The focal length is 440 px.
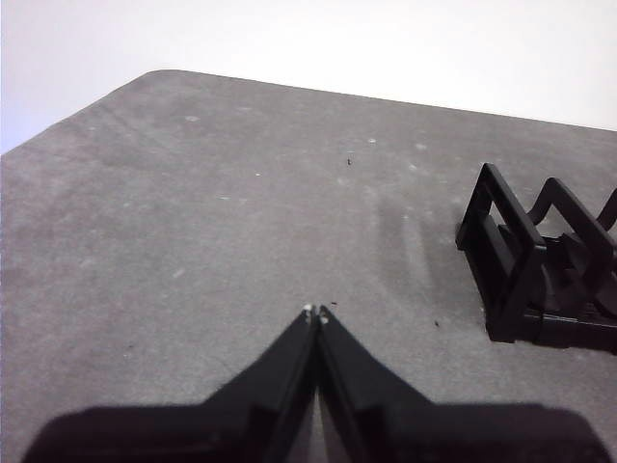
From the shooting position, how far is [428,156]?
55.0cm

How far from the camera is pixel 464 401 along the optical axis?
0.252 meters

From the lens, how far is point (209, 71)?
747 mm

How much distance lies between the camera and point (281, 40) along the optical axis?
71.0 cm

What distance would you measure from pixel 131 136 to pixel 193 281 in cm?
26.4

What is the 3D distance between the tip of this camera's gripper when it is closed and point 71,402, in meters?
0.165

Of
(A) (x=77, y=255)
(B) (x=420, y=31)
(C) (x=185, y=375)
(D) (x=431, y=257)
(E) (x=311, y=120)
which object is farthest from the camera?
(B) (x=420, y=31)

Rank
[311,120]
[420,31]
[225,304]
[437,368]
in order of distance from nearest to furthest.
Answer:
[437,368], [225,304], [311,120], [420,31]

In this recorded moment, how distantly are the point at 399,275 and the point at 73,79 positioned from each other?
695 millimetres

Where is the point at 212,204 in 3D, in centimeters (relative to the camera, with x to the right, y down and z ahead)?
(-9.4, -2.6, 39.7)

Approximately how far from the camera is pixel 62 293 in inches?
11.22

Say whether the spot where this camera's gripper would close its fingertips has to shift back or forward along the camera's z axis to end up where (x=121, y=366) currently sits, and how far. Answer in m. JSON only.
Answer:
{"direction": "forward", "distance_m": 0.113}

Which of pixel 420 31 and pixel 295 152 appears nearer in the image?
pixel 295 152

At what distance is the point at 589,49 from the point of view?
670 mm

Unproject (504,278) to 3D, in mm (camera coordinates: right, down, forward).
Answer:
(128, 31, 297)

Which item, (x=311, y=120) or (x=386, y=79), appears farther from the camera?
(x=386, y=79)

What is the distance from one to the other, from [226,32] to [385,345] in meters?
0.615

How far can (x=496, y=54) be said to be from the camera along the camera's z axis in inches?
27.17

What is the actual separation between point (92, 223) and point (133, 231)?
0.034 m

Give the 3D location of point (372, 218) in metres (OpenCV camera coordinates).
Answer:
(0.053, -0.013, 0.410)

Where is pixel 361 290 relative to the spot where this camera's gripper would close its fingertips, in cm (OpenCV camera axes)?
(3.3, 1.6, 18.9)

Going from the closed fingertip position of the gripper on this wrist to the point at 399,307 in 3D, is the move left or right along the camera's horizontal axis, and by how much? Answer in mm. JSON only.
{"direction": "right", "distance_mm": 60}

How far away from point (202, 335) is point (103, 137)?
12.53 inches

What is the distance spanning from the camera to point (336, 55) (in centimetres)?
71.5

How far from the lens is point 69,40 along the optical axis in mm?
725

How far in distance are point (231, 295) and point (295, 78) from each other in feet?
1.749

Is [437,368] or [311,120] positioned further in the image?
[311,120]
